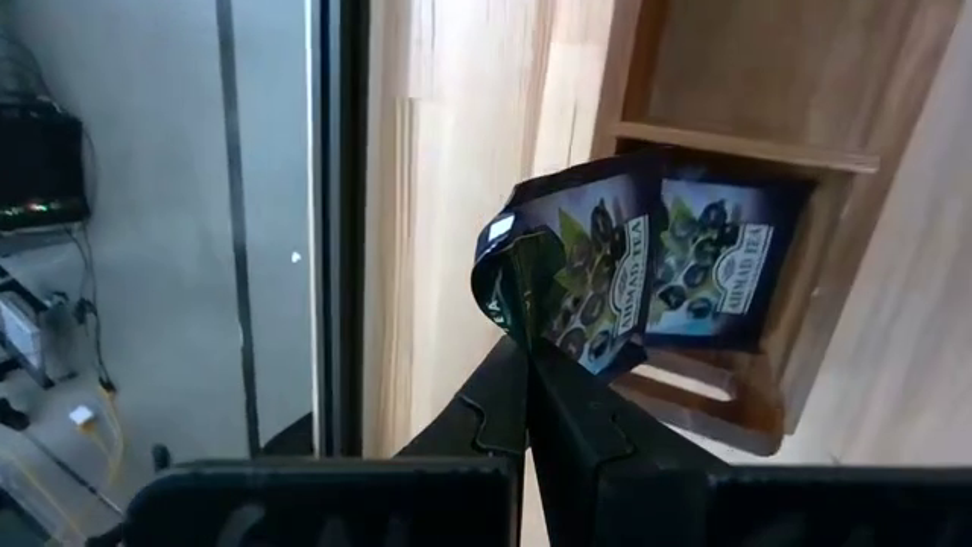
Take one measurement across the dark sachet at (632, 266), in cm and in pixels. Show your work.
Actual size ≈ 6.0 cm
Endpoints: (611, 374), (656, 154)
Size in the image = √((656 − 611)² + (374 − 154)²) = 225 px
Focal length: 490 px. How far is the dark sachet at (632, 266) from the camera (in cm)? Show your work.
Distance = focal length × actual size ÷ size in the image = 490 × 6.0 ÷ 225 = 13.1 cm
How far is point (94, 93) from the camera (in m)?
1.81
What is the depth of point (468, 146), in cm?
22.9
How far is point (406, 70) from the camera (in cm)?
23.5
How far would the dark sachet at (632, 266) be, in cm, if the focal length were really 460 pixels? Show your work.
Distance = focal length × actual size ÷ size in the image = 460 × 6.0 ÷ 225 = 12.3 cm
